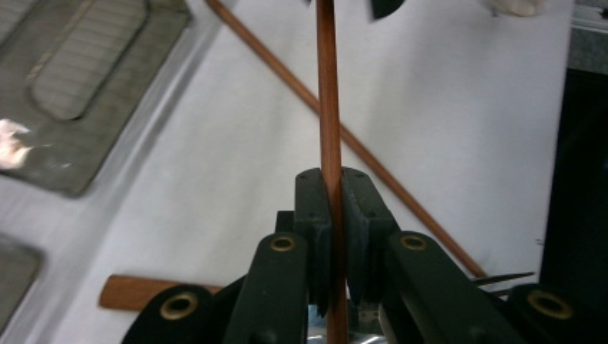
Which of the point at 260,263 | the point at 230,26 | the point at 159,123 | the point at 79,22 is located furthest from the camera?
the point at 230,26

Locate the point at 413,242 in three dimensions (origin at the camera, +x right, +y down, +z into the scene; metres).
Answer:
(0.025, 0.016, 0.070)

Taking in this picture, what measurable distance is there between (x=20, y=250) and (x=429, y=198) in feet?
0.717

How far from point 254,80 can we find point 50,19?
102 mm

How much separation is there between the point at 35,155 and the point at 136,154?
5.0 centimetres

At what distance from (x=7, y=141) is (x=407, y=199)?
0.186 m

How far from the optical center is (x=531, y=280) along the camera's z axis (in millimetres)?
147

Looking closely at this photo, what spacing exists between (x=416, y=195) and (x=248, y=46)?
5.69 inches

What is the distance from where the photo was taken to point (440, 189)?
0.165m

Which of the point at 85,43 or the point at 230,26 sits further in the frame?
the point at 230,26

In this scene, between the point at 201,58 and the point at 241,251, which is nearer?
the point at 241,251

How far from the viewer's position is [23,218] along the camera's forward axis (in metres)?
0.178

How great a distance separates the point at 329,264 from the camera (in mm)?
76

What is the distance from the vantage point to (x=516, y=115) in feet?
0.581

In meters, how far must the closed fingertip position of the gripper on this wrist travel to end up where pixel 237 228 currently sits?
0.074

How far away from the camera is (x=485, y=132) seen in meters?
0.175

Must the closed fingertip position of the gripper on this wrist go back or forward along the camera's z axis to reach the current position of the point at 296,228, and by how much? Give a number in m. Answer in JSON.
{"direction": "back", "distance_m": 0.037}

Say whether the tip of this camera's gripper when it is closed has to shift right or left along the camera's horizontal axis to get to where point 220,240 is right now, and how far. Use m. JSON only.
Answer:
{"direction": "left", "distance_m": 0.054}

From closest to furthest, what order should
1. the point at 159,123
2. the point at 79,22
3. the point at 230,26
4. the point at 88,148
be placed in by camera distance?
1. the point at 79,22
2. the point at 88,148
3. the point at 159,123
4. the point at 230,26

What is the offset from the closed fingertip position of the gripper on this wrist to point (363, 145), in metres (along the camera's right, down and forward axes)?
(0.024, -0.023, 0.064)

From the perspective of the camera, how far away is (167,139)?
0.189m

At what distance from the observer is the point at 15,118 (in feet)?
0.434

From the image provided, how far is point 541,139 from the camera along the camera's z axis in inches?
6.73

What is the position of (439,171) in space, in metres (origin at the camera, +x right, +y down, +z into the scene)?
(0.074, -0.001, 0.169)

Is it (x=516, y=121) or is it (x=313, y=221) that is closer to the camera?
(x=313, y=221)

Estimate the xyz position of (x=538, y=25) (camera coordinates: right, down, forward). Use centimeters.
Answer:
(15.1, -9.5, 19.8)

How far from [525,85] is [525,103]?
0.52 inches
